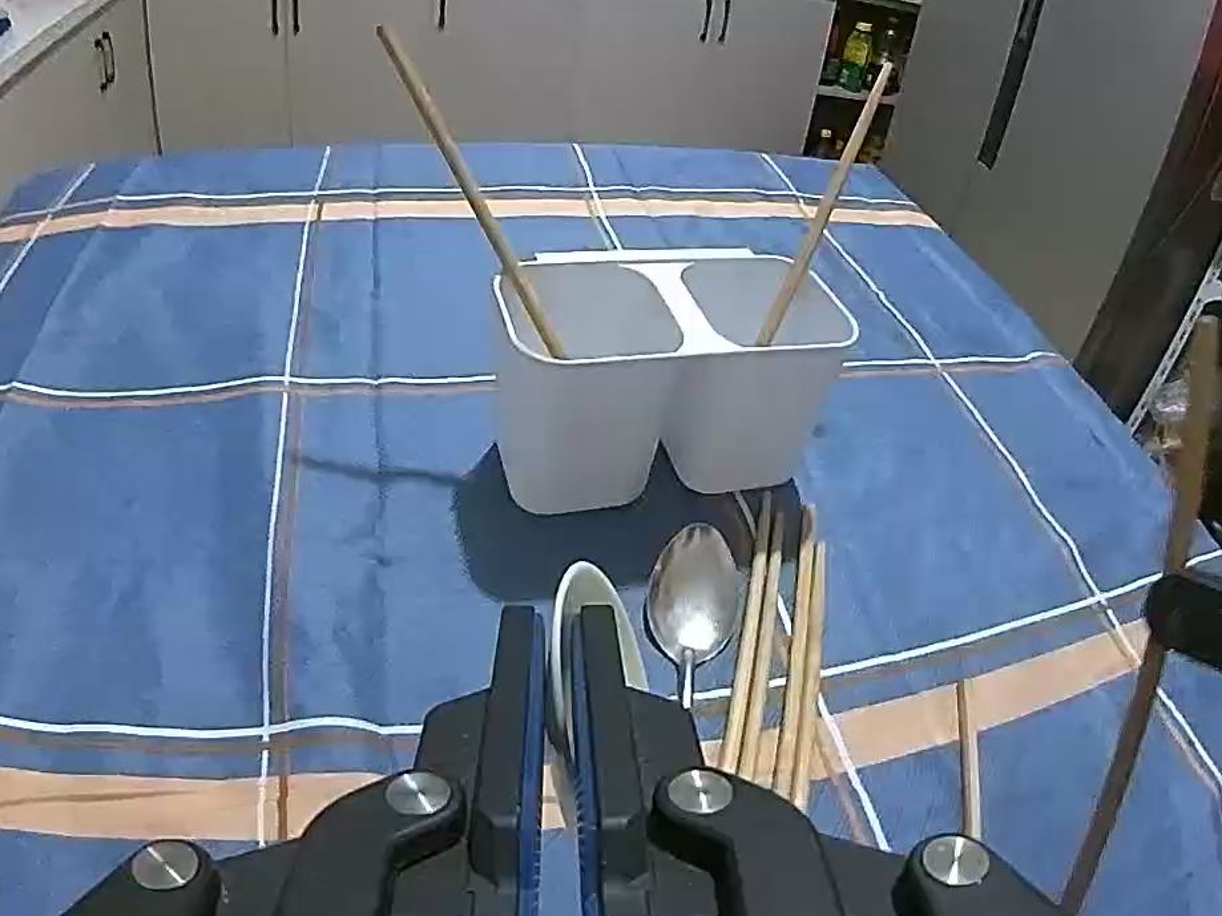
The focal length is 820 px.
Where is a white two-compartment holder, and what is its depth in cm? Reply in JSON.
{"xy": [575, 416], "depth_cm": 32.5}
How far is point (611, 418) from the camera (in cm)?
32.9
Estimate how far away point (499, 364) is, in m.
0.345
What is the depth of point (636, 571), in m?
0.348
